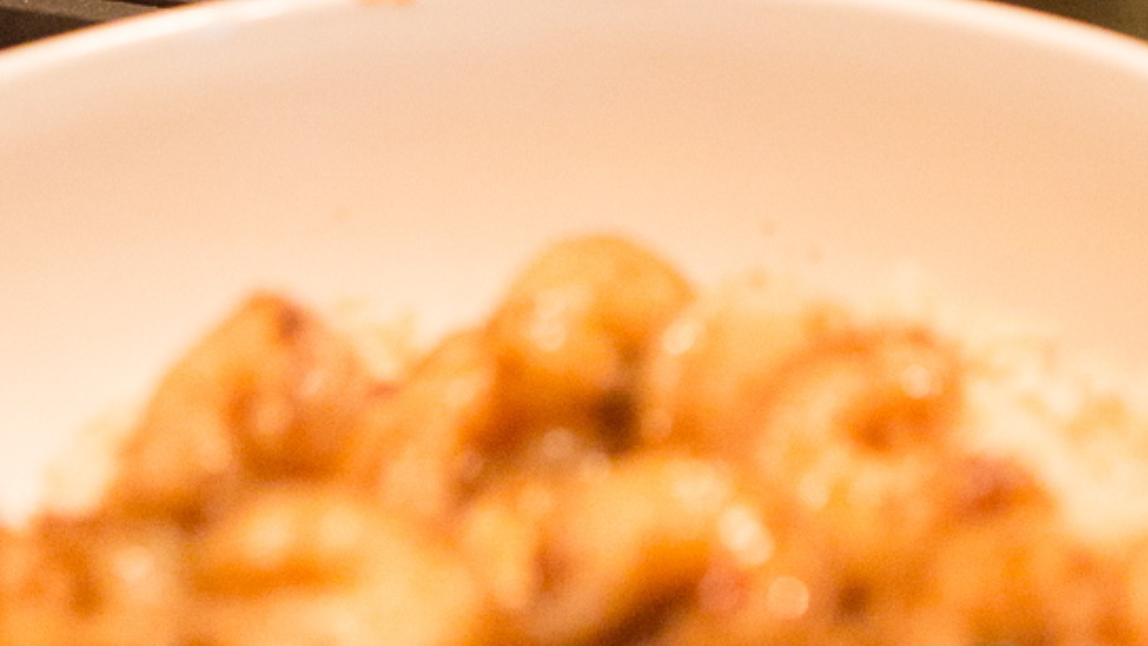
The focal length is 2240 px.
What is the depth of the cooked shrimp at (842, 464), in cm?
36.2
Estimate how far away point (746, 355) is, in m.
0.383
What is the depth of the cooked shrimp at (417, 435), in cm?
37.5
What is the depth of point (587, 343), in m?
0.385
